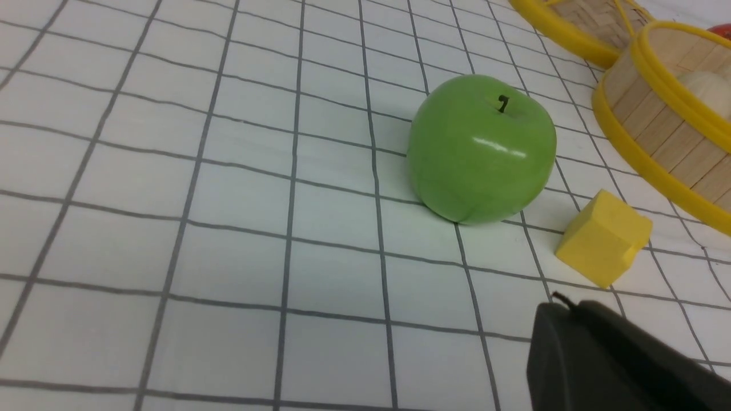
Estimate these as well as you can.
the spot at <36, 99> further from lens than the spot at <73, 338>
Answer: yes
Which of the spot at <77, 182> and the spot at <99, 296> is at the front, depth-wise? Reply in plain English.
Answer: The spot at <99, 296>.
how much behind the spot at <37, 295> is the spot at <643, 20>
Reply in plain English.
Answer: Around 37.9 centimeters, I think.
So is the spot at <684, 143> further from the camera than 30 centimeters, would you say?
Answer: yes
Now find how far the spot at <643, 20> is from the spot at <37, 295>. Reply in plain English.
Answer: Around 61.5 centimeters, point to point.
